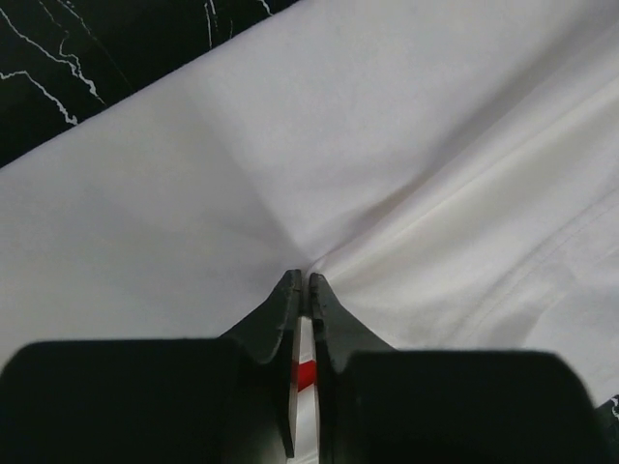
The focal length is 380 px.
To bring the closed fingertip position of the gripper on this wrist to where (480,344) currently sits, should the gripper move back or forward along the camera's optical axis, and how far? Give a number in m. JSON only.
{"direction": "forward", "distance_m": 0.029}

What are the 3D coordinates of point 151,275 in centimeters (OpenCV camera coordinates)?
(-6.1, 1.5, 14.3)

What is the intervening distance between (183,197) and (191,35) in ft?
0.185

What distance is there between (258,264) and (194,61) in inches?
3.07

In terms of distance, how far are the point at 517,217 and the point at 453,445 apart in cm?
16.2

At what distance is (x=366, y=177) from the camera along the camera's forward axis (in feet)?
0.492

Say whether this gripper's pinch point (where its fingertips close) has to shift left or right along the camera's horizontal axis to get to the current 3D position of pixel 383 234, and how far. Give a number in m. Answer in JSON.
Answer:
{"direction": "right", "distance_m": 0.032}

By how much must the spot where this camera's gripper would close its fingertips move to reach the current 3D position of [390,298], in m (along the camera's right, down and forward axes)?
(0.036, 0.008, 0.015)

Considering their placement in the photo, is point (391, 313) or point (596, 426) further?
point (391, 313)

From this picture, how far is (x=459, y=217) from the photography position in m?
0.162

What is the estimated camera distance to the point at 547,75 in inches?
6.06

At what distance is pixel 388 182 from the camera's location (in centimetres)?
15.2

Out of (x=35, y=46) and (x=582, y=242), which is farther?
(x=582, y=242)

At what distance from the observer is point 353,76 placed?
13.9cm

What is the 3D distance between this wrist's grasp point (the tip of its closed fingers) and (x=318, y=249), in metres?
0.016

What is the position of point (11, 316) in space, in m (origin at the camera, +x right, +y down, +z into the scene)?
(-0.110, 0.030, 0.137)

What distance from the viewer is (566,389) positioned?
1.26 inches

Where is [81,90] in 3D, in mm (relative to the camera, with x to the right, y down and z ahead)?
(-78, -49, 127)

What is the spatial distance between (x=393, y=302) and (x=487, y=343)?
2.19 inches

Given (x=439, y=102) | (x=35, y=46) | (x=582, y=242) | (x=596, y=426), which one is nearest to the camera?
(x=596, y=426)

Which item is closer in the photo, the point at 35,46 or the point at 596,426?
the point at 596,426

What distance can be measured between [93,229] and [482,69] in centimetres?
16.1

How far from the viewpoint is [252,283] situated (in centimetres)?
15.4

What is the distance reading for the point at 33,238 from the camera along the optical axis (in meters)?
0.131

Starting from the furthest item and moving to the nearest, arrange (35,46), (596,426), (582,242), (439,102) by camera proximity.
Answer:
(582,242), (439,102), (35,46), (596,426)

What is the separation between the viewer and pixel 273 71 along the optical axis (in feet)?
0.434

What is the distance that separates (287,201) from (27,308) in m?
0.104
